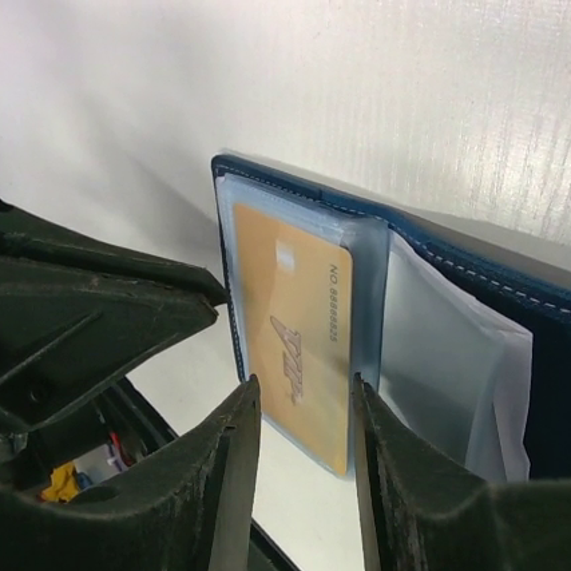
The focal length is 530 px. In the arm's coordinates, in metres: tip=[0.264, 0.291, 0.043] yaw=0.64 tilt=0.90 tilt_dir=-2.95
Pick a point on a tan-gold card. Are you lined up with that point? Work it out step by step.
Tan-gold card: pixel (298, 274)
Where the gripper would land if it went straight down: (342, 373)
Gap right in the picture ≈ -0.018 m
Gap up in the picture ≈ 0.026 m
Picture right, in the arm's axes = (cos(yaw), sin(yaw)) = (cos(0.64), sin(0.64)) = (0.802, 0.597)
Picture up, in the arm's axes = (-sin(yaw), cos(yaw)) = (-0.597, 0.802)
Move = gap right × picture right + gap up × picture up = -0.018 × (0.802, 0.597) + 0.026 × (-0.597, 0.802) = (-0.030, 0.010) m
Goal = tip + move = (0.264, 0.291) + (-0.030, 0.010) = (0.234, 0.301) m
Length of the move = √((-0.030)² + 0.010²) = 0.032 m
Lined up (within 0.02 m)? 0.032 ≥ 0.02, so no
